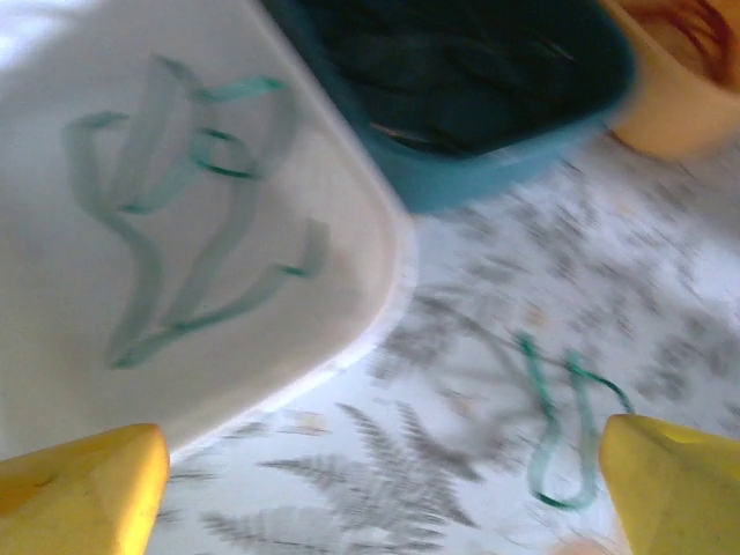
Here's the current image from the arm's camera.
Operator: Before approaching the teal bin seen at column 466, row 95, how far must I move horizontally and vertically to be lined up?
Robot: Right: 5.7 centimeters, up: 5.1 centimeters.
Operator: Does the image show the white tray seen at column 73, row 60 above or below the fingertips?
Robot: Above.
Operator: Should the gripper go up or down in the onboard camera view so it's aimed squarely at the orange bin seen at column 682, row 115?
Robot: Up.
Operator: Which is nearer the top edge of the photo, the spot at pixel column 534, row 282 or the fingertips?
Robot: The spot at pixel column 534, row 282.
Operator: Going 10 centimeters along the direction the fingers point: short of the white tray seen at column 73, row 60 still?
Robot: Yes.
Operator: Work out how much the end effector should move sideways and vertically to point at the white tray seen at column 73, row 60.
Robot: Left: 17.2 centimeters, up: 7.3 centimeters.
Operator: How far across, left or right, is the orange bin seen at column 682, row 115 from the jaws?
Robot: Right: 17.0 centimeters.
